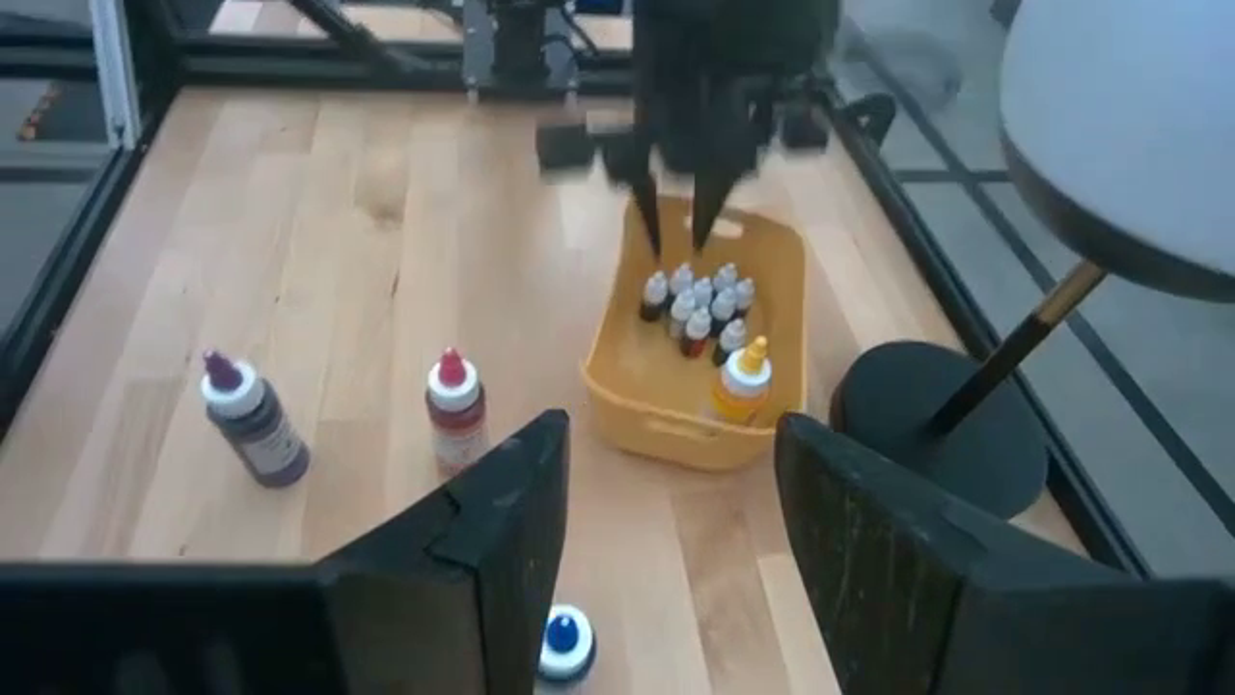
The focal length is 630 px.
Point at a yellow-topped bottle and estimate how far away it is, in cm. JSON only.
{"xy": [740, 392], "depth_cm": 37.5}
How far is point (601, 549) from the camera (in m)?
0.40
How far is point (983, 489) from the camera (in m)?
0.42
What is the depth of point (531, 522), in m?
0.08
